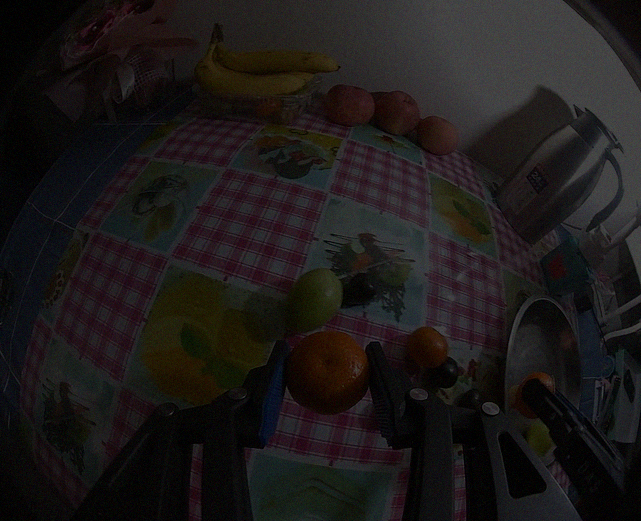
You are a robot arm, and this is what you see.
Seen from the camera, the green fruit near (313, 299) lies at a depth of 0.17 metres.
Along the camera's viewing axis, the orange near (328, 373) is 0.09 metres out.
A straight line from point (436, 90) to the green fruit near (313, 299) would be 0.42 metres long.
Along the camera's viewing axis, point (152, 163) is 0.24 metres out.
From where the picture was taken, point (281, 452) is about 0.15 metres away.
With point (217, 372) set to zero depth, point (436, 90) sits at 0.13 metres.
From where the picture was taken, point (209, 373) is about 0.17 metres away.
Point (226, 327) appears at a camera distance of 0.18 metres.
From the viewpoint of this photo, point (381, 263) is 0.24 metres away.
